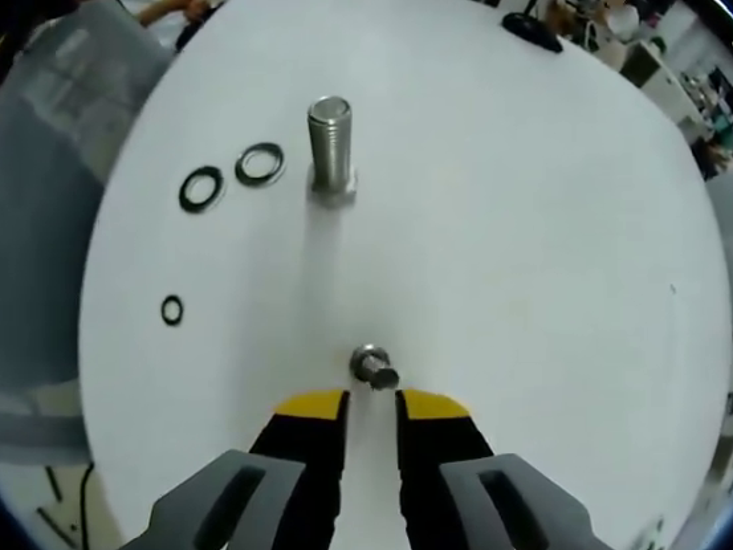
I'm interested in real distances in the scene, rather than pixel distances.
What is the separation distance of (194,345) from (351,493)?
12.5cm

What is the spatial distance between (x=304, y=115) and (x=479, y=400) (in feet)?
0.724

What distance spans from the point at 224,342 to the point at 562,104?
1.264 feet

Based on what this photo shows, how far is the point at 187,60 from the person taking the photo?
19.0 centimetres

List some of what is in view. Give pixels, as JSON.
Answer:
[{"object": "small bolt", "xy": [377, 369]}]

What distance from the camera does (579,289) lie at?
164 mm

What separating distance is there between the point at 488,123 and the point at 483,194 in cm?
7.3

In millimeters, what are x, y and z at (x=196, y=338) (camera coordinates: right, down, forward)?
(-97, 37, 138)

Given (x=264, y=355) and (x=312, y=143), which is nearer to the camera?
(x=312, y=143)

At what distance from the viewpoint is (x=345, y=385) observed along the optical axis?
0.461ft

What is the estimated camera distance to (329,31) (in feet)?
0.677

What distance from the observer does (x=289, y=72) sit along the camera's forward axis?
0.187m

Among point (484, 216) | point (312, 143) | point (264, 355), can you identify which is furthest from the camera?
point (484, 216)

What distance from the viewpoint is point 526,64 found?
22.6 centimetres

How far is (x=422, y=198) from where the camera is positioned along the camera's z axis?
0.549 feet

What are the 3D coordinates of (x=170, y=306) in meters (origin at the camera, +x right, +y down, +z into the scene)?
(-0.119, 0.020, 0.140)

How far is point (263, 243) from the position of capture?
153 mm

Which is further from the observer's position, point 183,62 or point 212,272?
point 183,62
